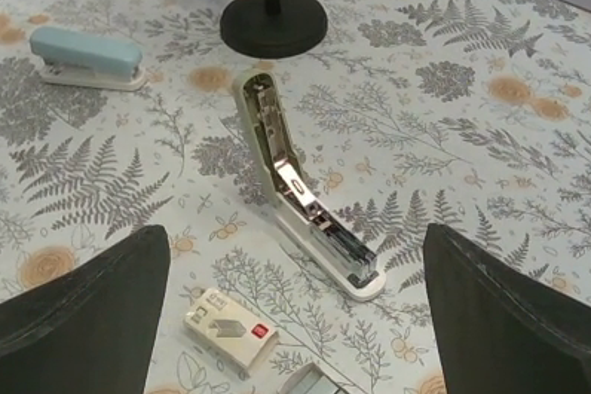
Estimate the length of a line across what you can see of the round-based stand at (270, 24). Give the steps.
Actual size ≈ 11.0 cm
Edges: (222, 27), (327, 21)
Size in the image = √((327 - 222)² + (27 - 21)²) = 105 px
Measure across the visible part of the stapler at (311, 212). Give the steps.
Actual size ≈ 16.9 cm
Edges: (235, 82), (362, 300)
Size in the image = √((362 - 235)² + (300 - 82)²) = 252 px
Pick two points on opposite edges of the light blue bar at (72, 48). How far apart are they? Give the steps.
Actual size ≈ 10.2 cm
Edges: (30, 39), (138, 63)
Size in the image = √((138 - 30)² + (63 - 39)²) = 111 px
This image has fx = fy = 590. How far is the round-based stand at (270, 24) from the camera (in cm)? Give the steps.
Depth = focal length · actual size / size in the image = 590 · 11.0 / 105 = 61.8 cm
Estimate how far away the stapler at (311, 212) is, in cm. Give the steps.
Depth = focal length · actual size / size in the image = 590 · 16.9 / 252 = 39.6 cm
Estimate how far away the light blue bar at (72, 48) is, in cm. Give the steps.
Depth = focal length · actual size / size in the image = 590 · 10.2 / 111 = 54.2 cm
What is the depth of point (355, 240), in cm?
39.9
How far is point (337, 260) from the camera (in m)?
0.402
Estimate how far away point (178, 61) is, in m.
0.589
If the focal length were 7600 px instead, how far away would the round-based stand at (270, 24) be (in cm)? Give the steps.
Depth = focal length · actual size / size in the image = 7600 · 11.0 / 105 = 796.2 cm
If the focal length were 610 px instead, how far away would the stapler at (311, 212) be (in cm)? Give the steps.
Depth = focal length · actual size / size in the image = 610 · 16.9 / 252 = 40.9 cm
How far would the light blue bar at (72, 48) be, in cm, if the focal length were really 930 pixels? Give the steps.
Depth = focal length · actual size / size in the image = 930 · 10.2 / 111 = 85.5 cm
